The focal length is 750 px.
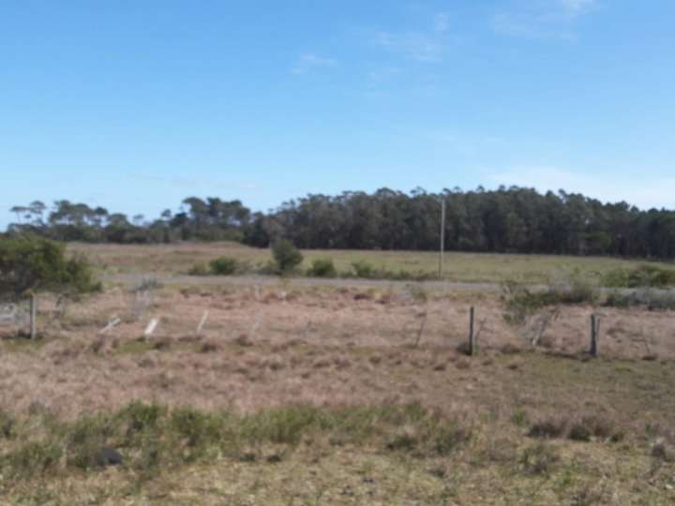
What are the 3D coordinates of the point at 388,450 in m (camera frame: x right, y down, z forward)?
(0.52, 2.01, 7.65)

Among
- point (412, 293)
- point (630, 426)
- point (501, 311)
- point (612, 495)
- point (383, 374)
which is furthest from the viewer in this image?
point (412, 293)

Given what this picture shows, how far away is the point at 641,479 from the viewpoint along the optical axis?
661 cm

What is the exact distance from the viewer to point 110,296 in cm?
3272

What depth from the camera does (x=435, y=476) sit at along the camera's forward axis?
21.4 ft

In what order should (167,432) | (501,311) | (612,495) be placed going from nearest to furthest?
(612,495) → (167,432) → (501,311)

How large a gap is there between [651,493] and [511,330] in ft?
56.3

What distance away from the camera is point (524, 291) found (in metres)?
23.4

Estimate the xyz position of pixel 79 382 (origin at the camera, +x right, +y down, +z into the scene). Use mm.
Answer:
(-4611, 2318, 13406)

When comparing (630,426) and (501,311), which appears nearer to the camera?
(630,426)

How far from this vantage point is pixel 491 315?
28.2 metres

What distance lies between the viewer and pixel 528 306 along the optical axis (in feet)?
72.4

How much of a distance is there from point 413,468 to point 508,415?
4097 mm

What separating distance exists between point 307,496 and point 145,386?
8470 mm

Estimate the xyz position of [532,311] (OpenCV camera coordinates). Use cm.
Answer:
(570, 172, 2200)

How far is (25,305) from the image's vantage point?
894 inches

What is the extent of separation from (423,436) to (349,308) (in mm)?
23331

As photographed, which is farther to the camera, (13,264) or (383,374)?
(13,264)

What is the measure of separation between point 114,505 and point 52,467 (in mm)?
1144

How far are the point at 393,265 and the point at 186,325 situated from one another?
47.5m

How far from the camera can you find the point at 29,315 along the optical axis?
21812 mm

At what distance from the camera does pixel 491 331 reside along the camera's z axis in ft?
76.6

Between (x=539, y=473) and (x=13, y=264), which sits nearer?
(x=539, y=473)
